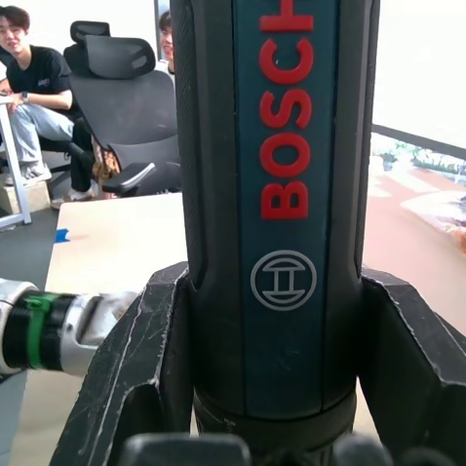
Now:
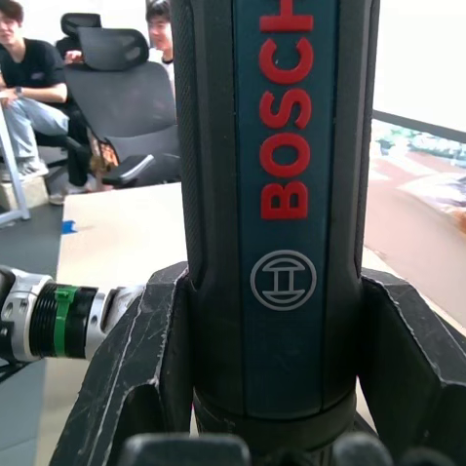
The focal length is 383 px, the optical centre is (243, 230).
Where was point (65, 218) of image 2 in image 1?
[59, 227]
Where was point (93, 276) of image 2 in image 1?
[82, 288]
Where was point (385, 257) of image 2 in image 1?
hidden
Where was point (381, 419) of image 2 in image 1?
on the gripper
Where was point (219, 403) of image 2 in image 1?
on the gripper
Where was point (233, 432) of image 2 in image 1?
on the gripper
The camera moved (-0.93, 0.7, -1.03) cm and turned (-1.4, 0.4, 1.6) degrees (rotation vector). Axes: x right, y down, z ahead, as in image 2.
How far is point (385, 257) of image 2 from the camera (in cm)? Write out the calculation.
In image 1: hidden, so can't triangulate
Depth ≈ 50.4 cm
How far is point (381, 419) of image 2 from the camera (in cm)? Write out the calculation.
In image 1: it moves with the camera, so can't triangulate
Depth ≈ 7.4 cm
